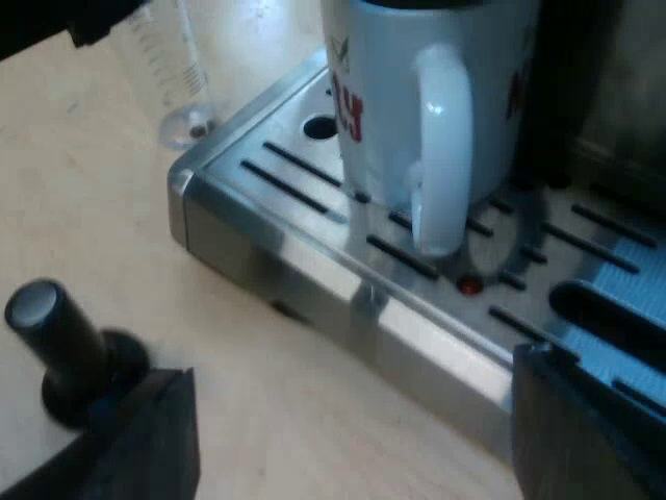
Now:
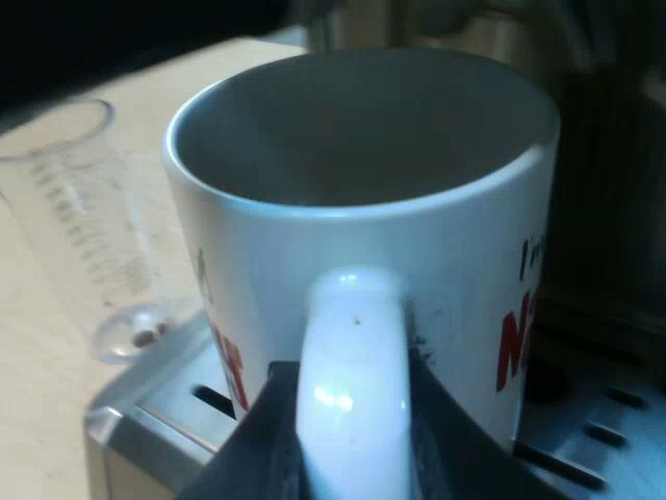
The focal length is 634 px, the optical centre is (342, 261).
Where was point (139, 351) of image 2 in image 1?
[195, 141]
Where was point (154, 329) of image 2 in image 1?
[205, 125]
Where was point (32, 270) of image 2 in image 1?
[100, 71]
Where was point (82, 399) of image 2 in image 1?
[155, 173]
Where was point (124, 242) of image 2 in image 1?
[182, 51]
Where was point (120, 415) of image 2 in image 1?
[193, 175]
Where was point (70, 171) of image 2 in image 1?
out of view
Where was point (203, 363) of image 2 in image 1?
[246, 144]
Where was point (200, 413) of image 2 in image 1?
[246, 176]
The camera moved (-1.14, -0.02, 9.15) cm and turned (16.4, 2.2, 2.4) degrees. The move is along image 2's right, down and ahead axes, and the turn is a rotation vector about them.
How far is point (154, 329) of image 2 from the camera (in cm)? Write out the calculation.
Match in image 1: (205, 125)
Lens distortion: small
Corrected for the turn = (205, 125) rotated by (-16.4, -2.2, -2.4) degrees = (180, 314)
Disparity in x = 180 - 154 = 26 px
Pixels from centre = 180 - 342 = -162 px
Depth = (focal length * move right - pixels from centre * move ahead) / disparity = (634 * (-1.14) - (-162) * 9.15) / 26 = (-722.76 - (-1482.3)) / 26 = 759.54 / 26 = 29.2 cm
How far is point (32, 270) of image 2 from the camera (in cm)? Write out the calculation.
Match in image 1: (100, 71)
Lens distortion: small
Corrected for the turn = (100, 71) rotated by (-16.4, -2.2, -2.4) degrees = (78, 267)
Disparity in x = 78 - 32 = 46 px
Pixels from centre = 78 - 342 = -264 px
Depth = (focal length * move right - pixels from centre * move ahead) / disparity = (634 * (-1.14) - (-264) * 9.15) / 46 = (-722.76 - (-2415.6)) / 46 = 1692.84 / 46 = 36.8 cm
